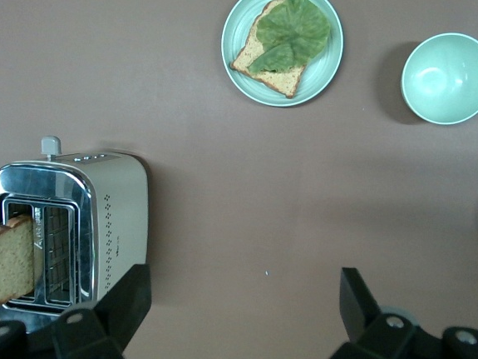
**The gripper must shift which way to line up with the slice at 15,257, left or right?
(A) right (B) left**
B

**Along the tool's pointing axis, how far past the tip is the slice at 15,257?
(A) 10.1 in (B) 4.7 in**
A

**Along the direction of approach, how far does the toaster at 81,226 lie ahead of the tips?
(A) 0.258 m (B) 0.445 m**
A

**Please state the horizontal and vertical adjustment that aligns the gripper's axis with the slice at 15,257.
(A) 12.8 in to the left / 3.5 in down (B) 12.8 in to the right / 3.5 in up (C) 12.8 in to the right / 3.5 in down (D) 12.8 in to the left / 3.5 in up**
A

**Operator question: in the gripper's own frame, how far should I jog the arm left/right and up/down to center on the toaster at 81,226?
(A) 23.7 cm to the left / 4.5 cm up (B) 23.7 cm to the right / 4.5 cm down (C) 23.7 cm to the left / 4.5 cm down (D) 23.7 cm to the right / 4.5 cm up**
C

